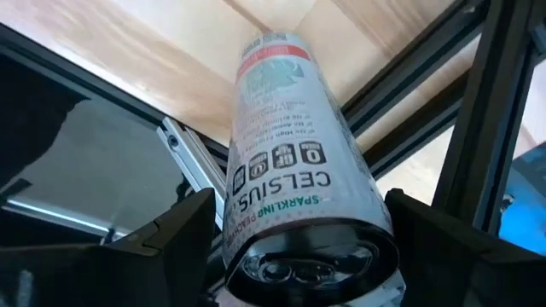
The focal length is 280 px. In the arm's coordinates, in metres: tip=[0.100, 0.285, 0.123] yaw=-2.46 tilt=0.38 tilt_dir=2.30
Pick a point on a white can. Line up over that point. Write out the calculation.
White can: at (293, 162)
Going straight down, the gripper lands at: (303, 201)
Error right in the image: about -0.006 m
Error up in the image: about 0.028 m
Image right, in the arm's axes = (cos(yaw), sin(yaw)) = (cos(-2.46), sin(-2.46)) = (-0.777, -0.630)
Image up, in the arm's axes = (-sin(yaw), cos(yaw)) = (0.630, -0.777)
Move = error right * image right + error up * image up = -0.006 * (-0.777, -0.630) + 0.028 * (0.630, -0.777) = (0.022, -0.018) m
New position = tip + move = (0.100, 0.285) + (0.022, -0.018) = (0.122, 0.267) m
Distance to move = sqrt(0.022^2 + (-0.018)^2) = 0.028 m
Lined up to begin with (within 0.02 m)? 0.028 >= 0.02, so no
